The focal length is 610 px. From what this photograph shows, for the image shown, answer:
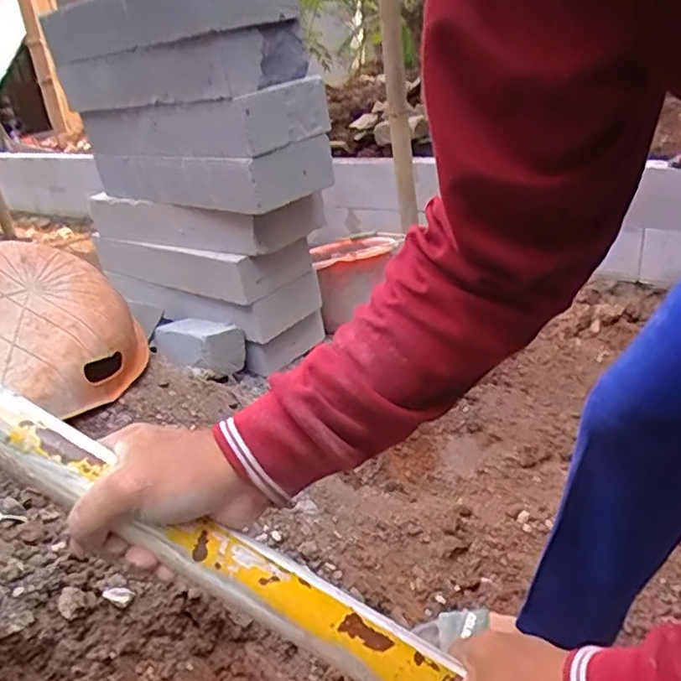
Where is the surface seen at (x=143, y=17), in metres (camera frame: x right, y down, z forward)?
(-0.320, -0.526, 1.001)

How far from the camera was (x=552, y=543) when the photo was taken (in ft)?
2.423

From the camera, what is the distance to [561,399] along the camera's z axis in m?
1.513

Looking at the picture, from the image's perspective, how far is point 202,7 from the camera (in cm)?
97.5

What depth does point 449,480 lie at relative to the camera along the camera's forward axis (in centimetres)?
122.9

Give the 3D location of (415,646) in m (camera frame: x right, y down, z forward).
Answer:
(0.048, 0.194, 0.390)

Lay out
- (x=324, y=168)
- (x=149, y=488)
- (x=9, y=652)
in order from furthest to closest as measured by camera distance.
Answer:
(x=324, y=168), (x=9, y=652), (x=149, y=488)

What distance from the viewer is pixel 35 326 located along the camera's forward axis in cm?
99.5

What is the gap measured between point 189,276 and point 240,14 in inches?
24.07

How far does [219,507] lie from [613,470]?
0.433m

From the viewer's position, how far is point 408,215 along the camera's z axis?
214.2cm

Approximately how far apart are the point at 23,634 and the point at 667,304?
0.794 meters

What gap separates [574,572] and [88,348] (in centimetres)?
79.0

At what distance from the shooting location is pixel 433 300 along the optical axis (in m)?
0.379

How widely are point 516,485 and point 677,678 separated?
0.960m

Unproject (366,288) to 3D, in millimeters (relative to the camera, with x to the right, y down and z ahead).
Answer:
(65, -126, 1502)

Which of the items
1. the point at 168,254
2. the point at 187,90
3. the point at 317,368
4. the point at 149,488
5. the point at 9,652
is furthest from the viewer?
the point at 168,254

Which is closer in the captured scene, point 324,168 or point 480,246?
point 480,246

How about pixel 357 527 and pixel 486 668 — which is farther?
pixel 357 527

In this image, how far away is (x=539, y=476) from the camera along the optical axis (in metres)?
1.232

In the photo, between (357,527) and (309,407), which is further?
(357,527)

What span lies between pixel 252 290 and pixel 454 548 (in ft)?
2.071

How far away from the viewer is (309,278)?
4.529 ft
